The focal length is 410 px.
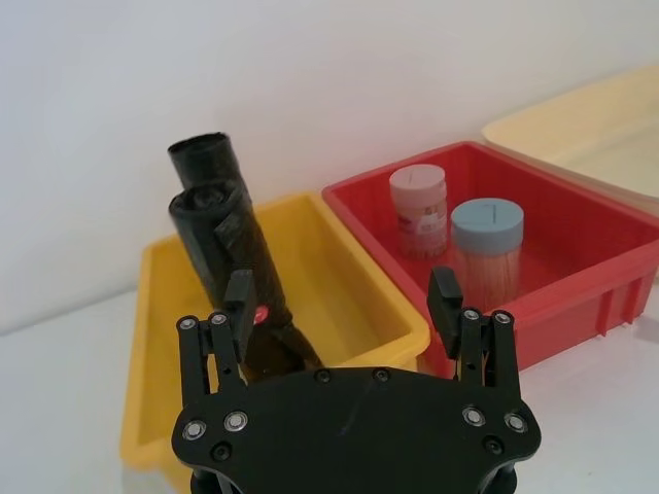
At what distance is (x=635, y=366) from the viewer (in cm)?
28.0

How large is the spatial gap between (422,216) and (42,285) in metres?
0.402

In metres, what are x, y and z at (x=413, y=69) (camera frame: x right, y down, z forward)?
(0.098, -0.205, 0.463)

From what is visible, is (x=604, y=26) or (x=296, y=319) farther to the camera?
(x=604, y=26)

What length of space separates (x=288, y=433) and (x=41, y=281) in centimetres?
43.3

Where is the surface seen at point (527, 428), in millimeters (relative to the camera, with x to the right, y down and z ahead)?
(53, 48, 106)

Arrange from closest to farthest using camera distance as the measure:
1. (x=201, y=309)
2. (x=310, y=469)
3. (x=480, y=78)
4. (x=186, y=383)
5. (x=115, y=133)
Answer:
(x=310, y=469)
(x=186, y=383)
(x=115, y=133)
(x=201, y=309)
(x=480, y=78)

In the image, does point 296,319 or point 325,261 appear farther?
point 325,261

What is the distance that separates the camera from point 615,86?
54.4cm

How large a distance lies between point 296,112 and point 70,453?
36.3cm

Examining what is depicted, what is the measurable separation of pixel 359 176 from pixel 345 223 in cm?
10.4

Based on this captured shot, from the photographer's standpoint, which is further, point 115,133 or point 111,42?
point 115,133

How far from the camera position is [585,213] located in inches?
13.09

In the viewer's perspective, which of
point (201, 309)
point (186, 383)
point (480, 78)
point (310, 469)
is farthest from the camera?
point (480, 78)

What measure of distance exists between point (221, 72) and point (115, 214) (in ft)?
0.592

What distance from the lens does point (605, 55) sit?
0.560 m

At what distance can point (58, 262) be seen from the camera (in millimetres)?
419

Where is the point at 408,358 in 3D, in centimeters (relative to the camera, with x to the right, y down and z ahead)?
(4.6, 6.3, 23.3)

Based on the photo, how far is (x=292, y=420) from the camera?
0.357 feet

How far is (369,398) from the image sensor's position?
11.4 cm

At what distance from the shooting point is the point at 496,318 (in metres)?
0.151

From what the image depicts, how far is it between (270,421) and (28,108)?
1.220ft

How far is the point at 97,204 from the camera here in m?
0.403
